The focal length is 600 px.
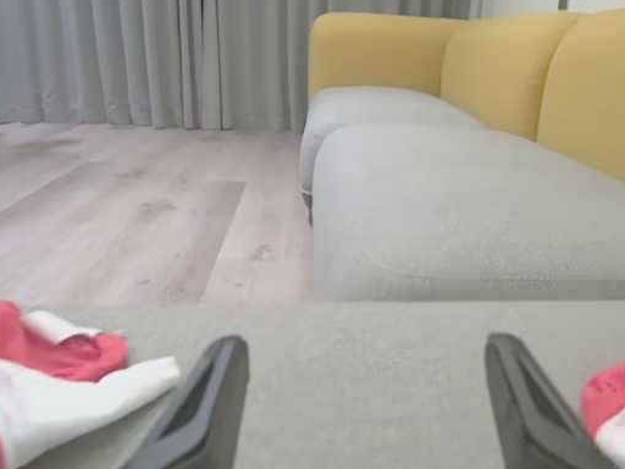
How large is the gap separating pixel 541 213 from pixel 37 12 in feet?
11.869

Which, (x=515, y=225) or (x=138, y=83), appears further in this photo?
(x=138, y=83)

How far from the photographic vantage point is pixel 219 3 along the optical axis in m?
3.639

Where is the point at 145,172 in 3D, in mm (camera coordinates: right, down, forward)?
(-684, -248, 2581)

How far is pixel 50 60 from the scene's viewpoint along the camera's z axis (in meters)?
3.723

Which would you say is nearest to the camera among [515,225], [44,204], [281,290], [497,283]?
[497,283]

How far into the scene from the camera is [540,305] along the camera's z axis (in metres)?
0.478

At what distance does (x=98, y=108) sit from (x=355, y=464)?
3875 millimetres

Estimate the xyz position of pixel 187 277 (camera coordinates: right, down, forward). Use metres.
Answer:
(-0.308, 0.110, 1.510)

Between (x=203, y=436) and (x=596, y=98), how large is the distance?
1.464 m

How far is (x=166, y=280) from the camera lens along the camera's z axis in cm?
149.0

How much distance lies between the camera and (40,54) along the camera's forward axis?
3705 mm

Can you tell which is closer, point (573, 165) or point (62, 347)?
point (62, 347)

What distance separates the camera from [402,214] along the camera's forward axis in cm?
79.3

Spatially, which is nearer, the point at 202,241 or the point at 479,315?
the point at 479,315

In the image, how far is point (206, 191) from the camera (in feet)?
7.666

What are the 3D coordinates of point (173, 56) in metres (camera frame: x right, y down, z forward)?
(-0.803, -1.033, 3.716)

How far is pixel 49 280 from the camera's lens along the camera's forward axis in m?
1.474

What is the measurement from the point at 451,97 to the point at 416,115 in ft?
2.810

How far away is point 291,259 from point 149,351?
127.2cm

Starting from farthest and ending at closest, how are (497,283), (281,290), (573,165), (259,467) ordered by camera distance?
(281,290), (573,165), (497,283), (259,467)

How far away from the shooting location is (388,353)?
0.369 m

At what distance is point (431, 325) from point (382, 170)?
0.637 metres
